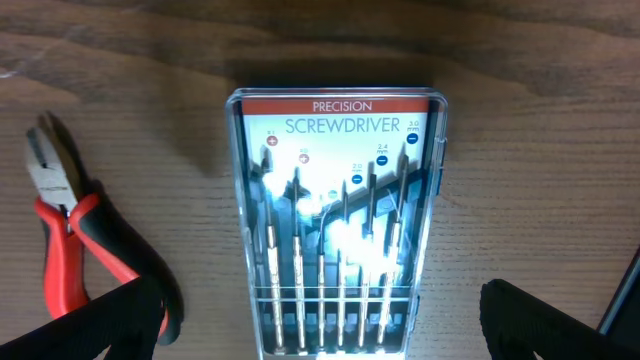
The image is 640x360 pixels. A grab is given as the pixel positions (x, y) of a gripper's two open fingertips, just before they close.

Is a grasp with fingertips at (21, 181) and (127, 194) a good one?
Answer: Yes

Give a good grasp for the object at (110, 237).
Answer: [[7, 280], [157, 202]]

